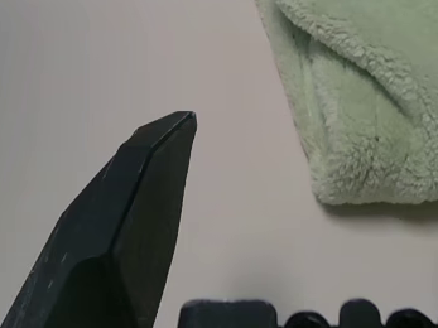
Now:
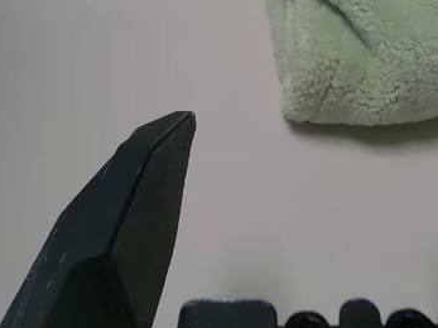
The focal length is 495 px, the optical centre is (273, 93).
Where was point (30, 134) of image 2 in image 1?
[21, 221]
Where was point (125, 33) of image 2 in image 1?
[114, 90]
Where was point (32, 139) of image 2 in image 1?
[23, 227]
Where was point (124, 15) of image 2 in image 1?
[110, 70]
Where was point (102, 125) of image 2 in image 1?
hidden
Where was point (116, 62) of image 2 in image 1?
[108, 125]
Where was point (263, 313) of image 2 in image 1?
on the gripper
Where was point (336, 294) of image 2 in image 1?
out of view
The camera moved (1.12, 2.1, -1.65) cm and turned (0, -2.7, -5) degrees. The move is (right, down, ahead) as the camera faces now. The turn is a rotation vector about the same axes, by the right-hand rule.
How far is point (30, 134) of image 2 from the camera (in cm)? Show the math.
Match in image 1: (21, 221)
Lens distortion: small
Without the rotation = (21, 221) rotated by (0, 2.7, 5) degrees = (40, 197)
Shift in y = 197 − 134 = 63 px
Pixels from centre = 197 − 93 = 104 px
Depth = (focal length × move down − pixels from centre × move ahead) / shift = (495 × 2.1 − 104 × (-1.65)) / 63 = (1039.5 − (-171.6)) / 63 = 1211.1 / 63 = 19.2 cm
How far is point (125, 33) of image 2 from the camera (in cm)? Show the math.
Match in image 1: (114, 90)
Lens distortion: small
Without the rotation = (114, 90) rotated by (0, 2.7, 5) degrees = (140, 77)
Shift in y = 77 − 33 = 44 px
Pixels from centre = 77 − 93 = -16 px
Depth = (focal length × move down − pixels from centre × move ahead) / shift = (495 × 2.1 − (-16) × (-1.65)) / 44 = (1039.5 − 26.4) / 44 = 1013.1 / 44 = 23.0 cm
